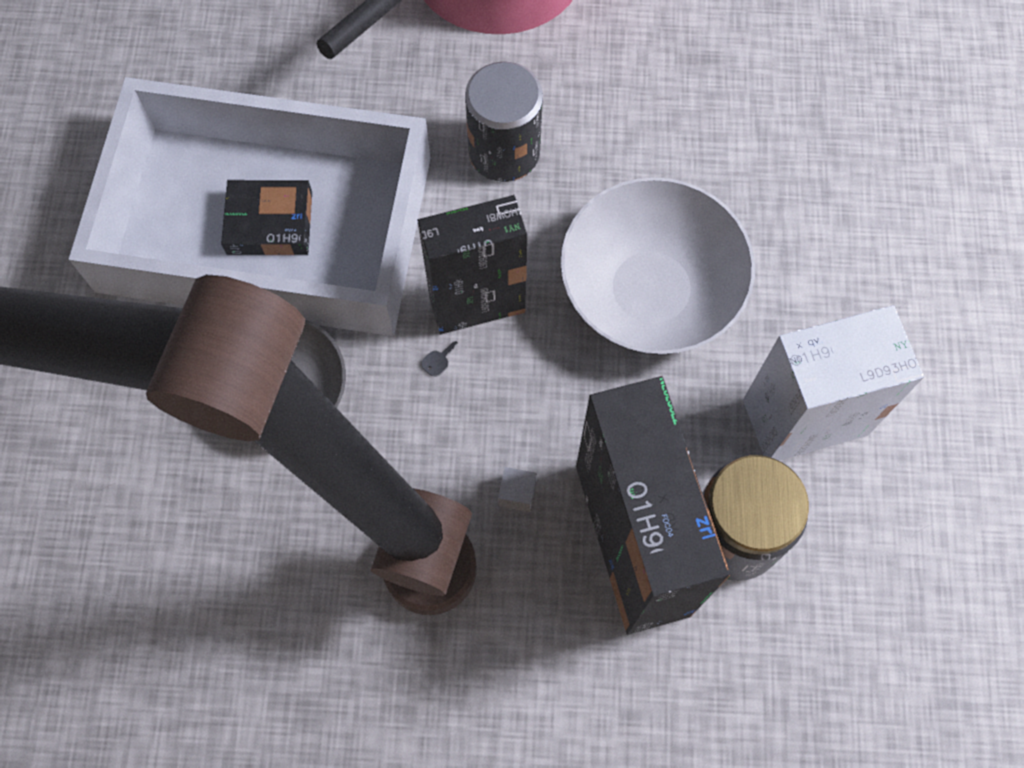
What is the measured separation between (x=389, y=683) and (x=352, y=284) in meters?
0.387

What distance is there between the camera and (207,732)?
1.039m

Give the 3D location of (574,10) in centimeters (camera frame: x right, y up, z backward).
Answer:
(6.8, 40.4, -129.1)

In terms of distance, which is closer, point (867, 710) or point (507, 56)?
point (867, 710)

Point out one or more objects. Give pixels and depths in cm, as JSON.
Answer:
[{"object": "key", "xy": [437, 360], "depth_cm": 115.1}, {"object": "box", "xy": [475, 263], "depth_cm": 103.6}]

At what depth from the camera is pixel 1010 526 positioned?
1.101 m

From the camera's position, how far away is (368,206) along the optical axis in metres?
1.208

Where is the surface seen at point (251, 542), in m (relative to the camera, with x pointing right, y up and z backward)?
(-0.239, -0.145, -1.095)

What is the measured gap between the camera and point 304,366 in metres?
1.149

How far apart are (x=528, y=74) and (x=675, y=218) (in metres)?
0.201

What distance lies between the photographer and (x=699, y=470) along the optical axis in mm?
1119

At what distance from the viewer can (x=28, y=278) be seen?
3.883 ft

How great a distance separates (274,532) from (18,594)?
0.234 metres

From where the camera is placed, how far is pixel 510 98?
1126 mm

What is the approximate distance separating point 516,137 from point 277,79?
293 mm

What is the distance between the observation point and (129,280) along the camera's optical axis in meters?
1.134

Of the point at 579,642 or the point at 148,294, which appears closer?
the point at 579,642

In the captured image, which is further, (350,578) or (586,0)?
(586,0)
